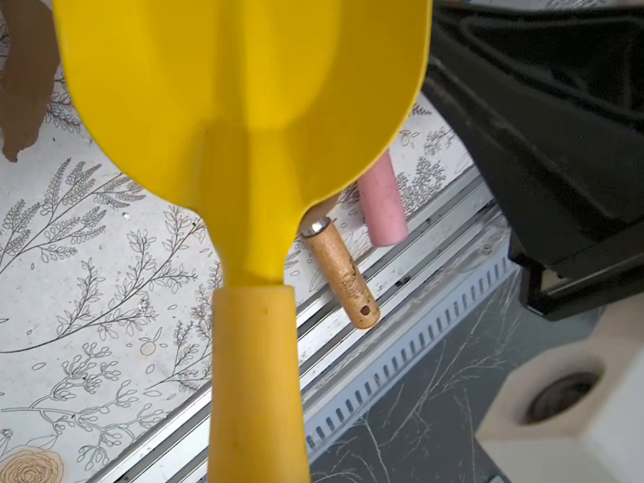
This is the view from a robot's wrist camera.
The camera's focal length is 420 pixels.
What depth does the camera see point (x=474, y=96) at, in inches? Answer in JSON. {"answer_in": 5.3}
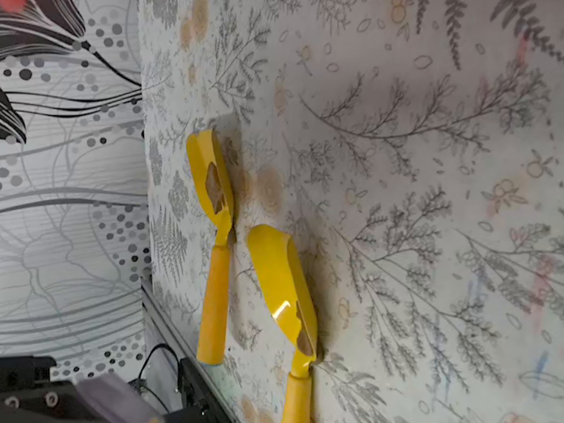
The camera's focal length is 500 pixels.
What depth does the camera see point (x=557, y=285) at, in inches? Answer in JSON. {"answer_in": 8.1}
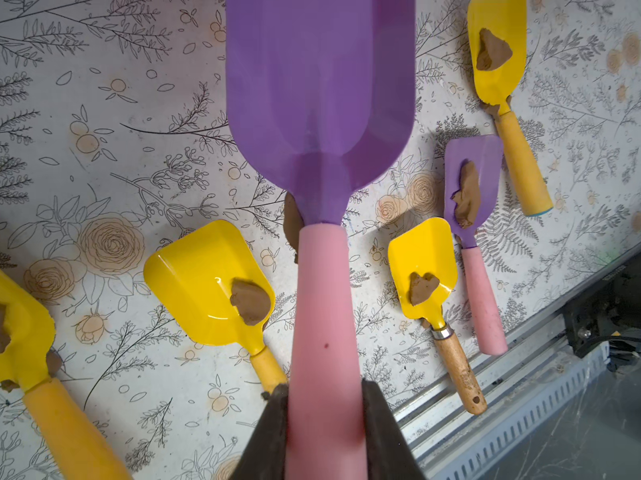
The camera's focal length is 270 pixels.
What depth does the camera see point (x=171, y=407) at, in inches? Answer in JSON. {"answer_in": 8.3}
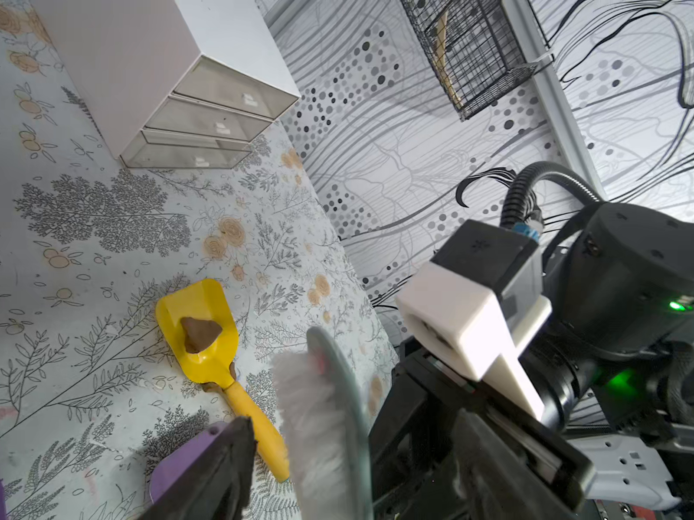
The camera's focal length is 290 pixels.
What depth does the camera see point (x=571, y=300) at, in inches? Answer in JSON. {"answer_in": 6.3}
